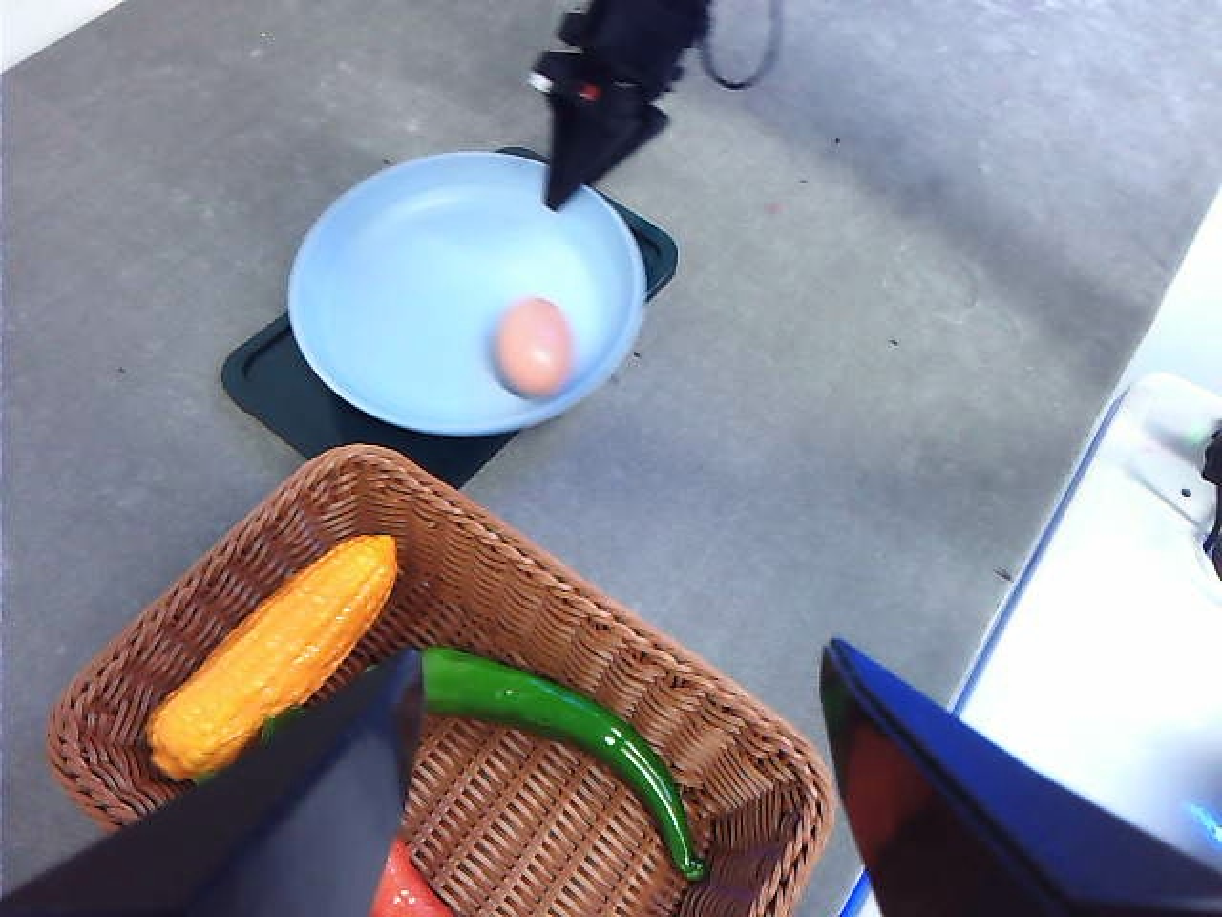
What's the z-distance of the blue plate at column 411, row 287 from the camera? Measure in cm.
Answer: Its depth is about 57.6 cm.
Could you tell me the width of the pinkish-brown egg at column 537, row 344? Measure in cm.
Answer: 4.9 cm or so.
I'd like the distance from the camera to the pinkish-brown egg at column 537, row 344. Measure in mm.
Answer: The pinkish-brown egg at column 537, row 344 sits about 518 mm away.
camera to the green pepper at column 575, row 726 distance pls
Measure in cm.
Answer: Around 40.2 cm.
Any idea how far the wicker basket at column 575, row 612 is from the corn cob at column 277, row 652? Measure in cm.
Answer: approx 13.5 cm
